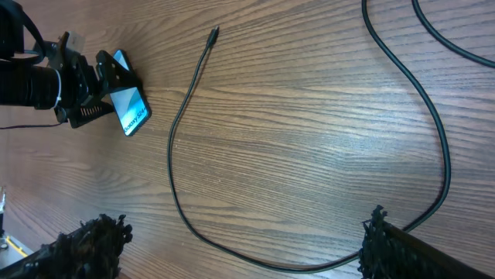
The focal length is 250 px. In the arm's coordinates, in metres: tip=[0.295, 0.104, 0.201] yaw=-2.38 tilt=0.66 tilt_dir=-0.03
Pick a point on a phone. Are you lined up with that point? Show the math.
Phone: pixel (131, 105)
Spot straight below the gripper: (337, 174)
Offset right in the image ≈ -0.348 m
Offset up in the image ≈ 0.099 m
Image right, in the arm's axes = (cos(yaw), sin(yaw)) = (cos(-2.38), sin(-2.38)) = (-0.724, -0.690)
Image up, in the arm's axes = (-sin(yaw), cos(yaw)) = (0.690, -0.724)
Move = offset right × image right + offset up × image up = -0.348 × (-0.724, -0.690) + 0.099 × (0.690, -0.724) = (0.320, 0.168) m
Goal = tip + move = (0.295, 0.104) + (0.320, 0.168) = (0.615, 0.272) m
Length of the move = √(0.320² + 0.168²) = 0.361 m
Lined up (within 0.02 m)? 0.361 ≥ 0.02, so no
